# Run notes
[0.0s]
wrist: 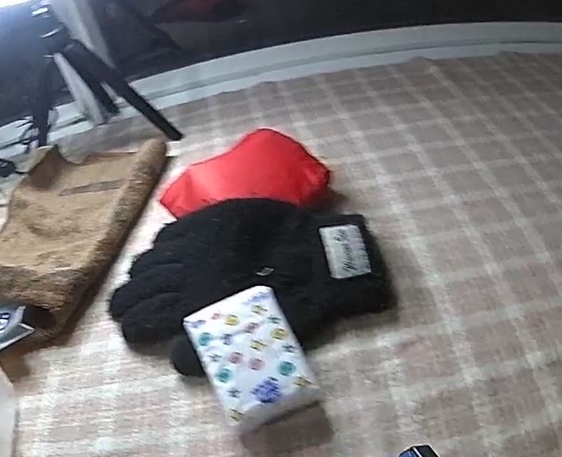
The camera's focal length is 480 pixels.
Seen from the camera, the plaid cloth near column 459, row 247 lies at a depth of 34.8 centimeters.
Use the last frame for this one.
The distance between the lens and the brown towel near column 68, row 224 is 42.0 centimeters.
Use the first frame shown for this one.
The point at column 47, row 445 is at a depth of 26.1 centimeters.
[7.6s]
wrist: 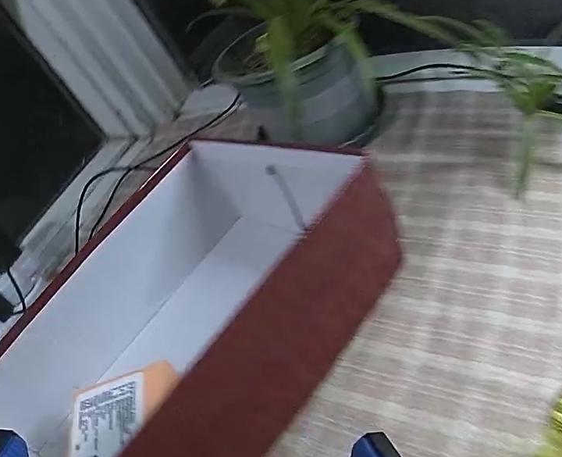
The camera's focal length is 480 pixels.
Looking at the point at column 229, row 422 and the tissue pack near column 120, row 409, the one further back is the tissue pack near column 120, row 409.
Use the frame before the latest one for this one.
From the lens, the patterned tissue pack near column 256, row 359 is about 25.8 centimeters away.
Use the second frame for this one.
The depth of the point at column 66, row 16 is 58.9 centimeters.
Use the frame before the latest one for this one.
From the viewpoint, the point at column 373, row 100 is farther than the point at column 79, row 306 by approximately 17.3 centimeters.
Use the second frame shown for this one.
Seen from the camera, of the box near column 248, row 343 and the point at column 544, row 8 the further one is the point at column 544, row 8.
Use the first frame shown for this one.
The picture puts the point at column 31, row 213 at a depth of 43.5 centimeters.
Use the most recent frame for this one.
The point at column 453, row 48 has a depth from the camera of 50.9 centimeters.
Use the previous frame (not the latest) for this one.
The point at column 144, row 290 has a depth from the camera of 32.5 centimeters.
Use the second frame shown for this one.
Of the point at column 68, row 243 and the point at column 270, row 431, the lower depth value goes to the point at column 270, row 431.
